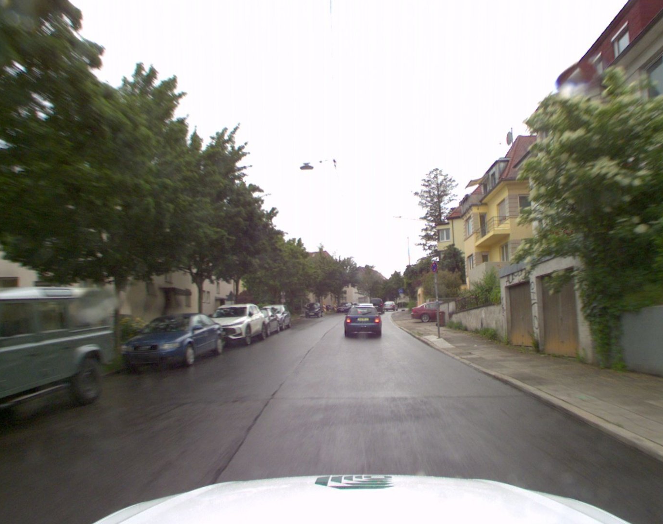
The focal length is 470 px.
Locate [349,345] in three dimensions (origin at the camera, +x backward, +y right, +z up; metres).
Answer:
(-16.48, 0.67, -2.95)

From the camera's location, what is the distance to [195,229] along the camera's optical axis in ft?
49.4

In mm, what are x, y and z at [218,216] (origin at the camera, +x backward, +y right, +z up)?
(-17910, -4204, 1628)

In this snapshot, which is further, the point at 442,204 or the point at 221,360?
the point at 442,204

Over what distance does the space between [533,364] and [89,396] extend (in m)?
9.12

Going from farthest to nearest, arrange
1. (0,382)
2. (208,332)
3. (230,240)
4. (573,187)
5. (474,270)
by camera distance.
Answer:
(474,270) > (230,240) > (208,332) > (573,187) > (0,382)

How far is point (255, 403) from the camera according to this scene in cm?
694

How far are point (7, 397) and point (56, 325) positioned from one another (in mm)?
1428

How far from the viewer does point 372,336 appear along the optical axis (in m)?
21.3

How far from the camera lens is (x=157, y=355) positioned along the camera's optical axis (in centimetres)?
1200

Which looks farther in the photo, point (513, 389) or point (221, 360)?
point (221, 360)

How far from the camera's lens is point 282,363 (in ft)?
38.9

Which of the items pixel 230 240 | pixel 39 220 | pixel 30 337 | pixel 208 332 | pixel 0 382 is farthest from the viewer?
pixel 230 240

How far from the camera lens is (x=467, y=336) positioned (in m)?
17.8

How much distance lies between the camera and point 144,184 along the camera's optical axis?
11.3m

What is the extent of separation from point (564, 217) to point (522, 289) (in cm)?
559

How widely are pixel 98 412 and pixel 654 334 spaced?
9363 mm

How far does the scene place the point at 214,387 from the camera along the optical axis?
8707 millimetres

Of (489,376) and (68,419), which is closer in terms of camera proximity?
(68,419)

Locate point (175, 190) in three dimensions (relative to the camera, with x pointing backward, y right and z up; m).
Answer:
(-14.45, -4.65, 2.07)

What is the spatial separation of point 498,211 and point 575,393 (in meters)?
28.8

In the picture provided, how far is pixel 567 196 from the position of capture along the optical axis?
898 centimetres

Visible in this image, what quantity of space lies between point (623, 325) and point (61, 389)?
10019 millimetres
